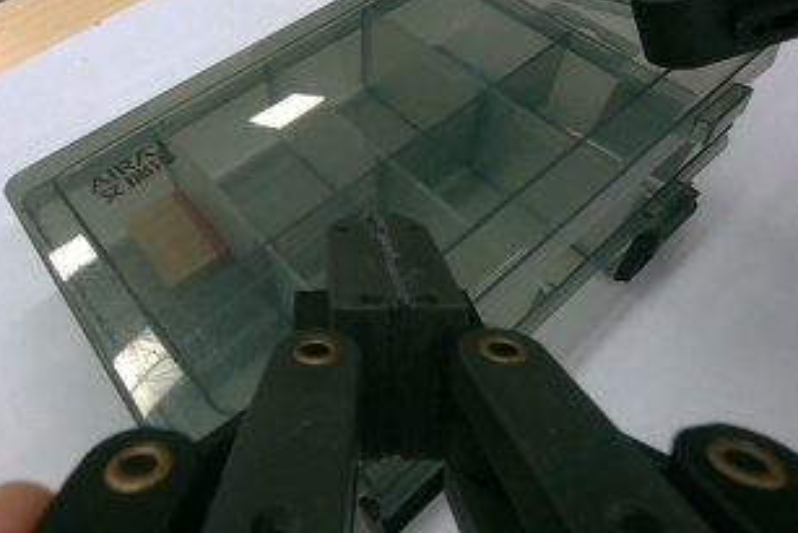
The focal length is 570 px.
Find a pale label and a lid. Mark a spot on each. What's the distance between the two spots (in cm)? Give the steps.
Pale label: at (180, 232), depth ≈ 19.5 cm
Lid: at (427, 105), depth ≈ 22.3 cm
Gap in the image plane ≈ 10.3 cm
Depth gap = 22.3 − 19.5 = 2.8 cm
Total distance = √(gap in the image plane² + depth gap²) = √(10.3² + 2.8²) = 10.7 cm
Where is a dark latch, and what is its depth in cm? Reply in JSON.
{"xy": [651, 232], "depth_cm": 17.6}
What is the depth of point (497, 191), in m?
0.213
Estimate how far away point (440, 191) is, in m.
0.215
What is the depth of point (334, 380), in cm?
6.5
